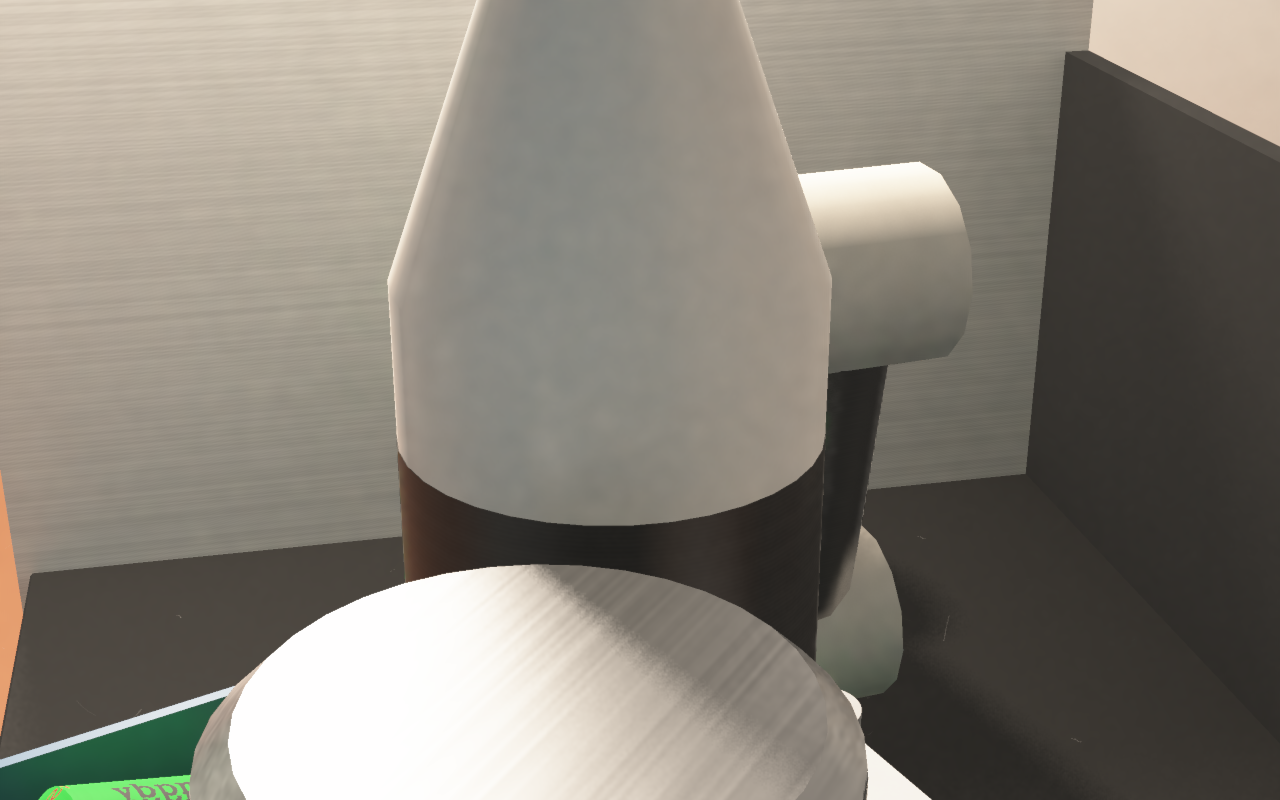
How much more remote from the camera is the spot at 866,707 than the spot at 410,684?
1087 mm
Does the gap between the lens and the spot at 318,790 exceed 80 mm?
yes
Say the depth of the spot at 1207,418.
1285 mm
